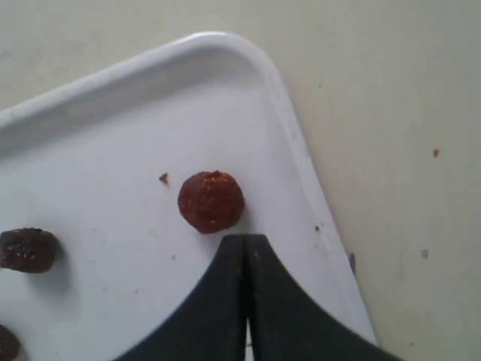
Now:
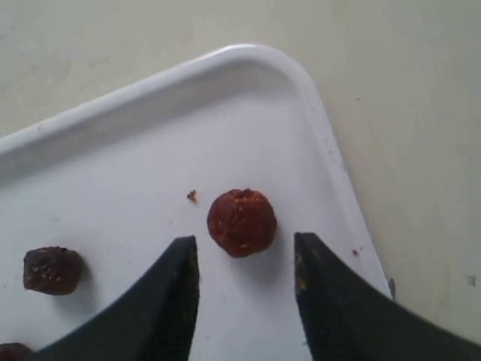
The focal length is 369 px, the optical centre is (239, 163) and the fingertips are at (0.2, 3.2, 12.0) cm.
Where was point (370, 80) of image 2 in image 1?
[331, 67]
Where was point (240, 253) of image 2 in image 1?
[210, 229]
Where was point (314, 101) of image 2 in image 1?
[278, 88]
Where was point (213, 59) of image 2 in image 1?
[181, 46]
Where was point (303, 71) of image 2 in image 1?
[267, 58]
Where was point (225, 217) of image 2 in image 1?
[195, 197]
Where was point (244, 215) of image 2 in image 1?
[212, 195]
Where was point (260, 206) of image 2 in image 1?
[228, 186]
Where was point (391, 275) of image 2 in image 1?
[352, 249]
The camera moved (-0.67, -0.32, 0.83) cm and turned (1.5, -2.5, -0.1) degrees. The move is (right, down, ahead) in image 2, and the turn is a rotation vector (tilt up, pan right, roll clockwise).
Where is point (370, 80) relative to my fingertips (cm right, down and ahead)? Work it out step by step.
Match in image 1: (331, 67)
Lens distortion: small
Without the rotation = (331, 67) rotated by (-1.5, 2.5, 0.1) degrees = (348, 76)
Shift in x = 348 - 370 = -22 px
Pixels from centre = 348 - 239 = 109 px
Depth = (focal length × move right - pixels from centre × move ahead) / shift = (369 × (-0.67) - 109 × 0.83) / (-22) = (-247.23 - 90.47) / (-22) = -337.7 / (-22) = 15.3 cm
Right of the camera = (x - centre x) × depth / focal length = (370 - 239) × 15.3 / 369 = 5.4 cm
Down from the camera = (y - centre y) × depth / focal length = (80 - 163) × 15.3 / 369 = -3.4 cm
From the fingertips = (right, down, depth) - fingertips = (5.4, -3.4, 15.3) - (0.2, 3.2, 12.0) = (5.2, -6.6, 3.3) cm
Between the fingers? no
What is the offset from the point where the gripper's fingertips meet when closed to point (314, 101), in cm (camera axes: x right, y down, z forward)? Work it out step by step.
Match in image 1: (278, 88)
Lens distortion: small
Without the rotation = (278, 88) rotated by (-1.5, 2.5, 0.1) degrees = (294, 98)
Shift in x = 294 - 314 = -20 px
Pixels from centre = 294 - 239 = 55 px
Depth = (focal length × move right - pixels from centre × move ahead) / shift = (369 × (-0.67) - 55 × 0.83) / (-20) = (-247.23 - 45.65) / (-20) = -292.88 / (-20) = 14.6 cm
Right of the camera = (x - centre x) × depth / focal length = (314 - 239) × 14.6 / 369 = 3.0 cm
Down from the camera = (y - centre y) × depth / focal length = (101 - 163) × 14.6 / 369 = -2.5 cm
From the fingertips = (right, down, depth) - fingertips = (3.0, -2.5, 14.6) - (0.2, 3.2, 12.0) = (2.8, -5.7, 2.6) cm
Between the fingers? no
